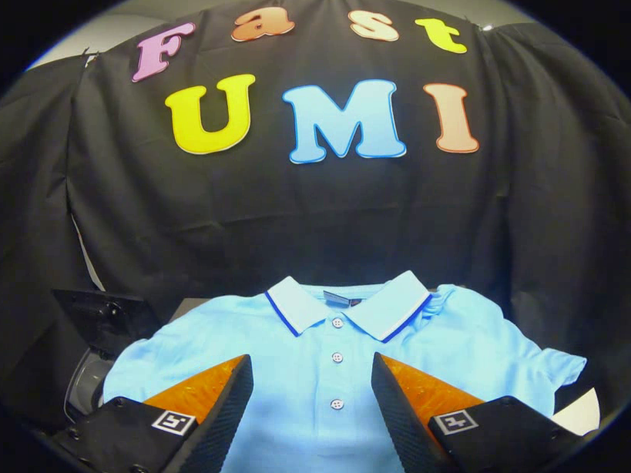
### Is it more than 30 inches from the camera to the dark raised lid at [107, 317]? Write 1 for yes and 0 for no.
0

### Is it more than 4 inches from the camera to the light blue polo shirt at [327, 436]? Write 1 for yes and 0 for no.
1

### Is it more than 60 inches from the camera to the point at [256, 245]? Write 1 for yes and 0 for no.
0

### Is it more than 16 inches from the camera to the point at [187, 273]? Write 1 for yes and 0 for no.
1

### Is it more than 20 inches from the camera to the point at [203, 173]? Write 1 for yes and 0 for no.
1

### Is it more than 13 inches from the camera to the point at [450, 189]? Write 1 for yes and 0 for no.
1

